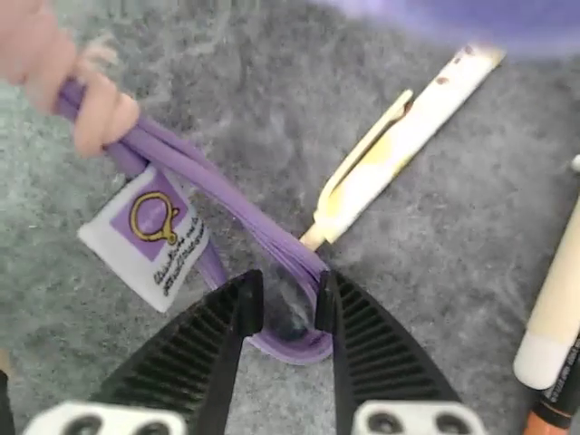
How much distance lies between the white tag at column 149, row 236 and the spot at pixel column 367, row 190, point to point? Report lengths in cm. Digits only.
6.4

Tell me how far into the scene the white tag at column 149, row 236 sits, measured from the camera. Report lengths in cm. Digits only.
11.1

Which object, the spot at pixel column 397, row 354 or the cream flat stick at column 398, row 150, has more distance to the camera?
cream flat stick at column 398, row 150

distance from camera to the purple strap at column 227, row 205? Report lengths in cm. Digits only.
11.7

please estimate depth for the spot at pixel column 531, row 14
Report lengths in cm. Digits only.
12.5

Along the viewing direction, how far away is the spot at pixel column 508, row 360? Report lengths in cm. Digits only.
13.1

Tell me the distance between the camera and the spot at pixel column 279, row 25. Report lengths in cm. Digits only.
13.0

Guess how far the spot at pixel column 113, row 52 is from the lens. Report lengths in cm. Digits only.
13.4

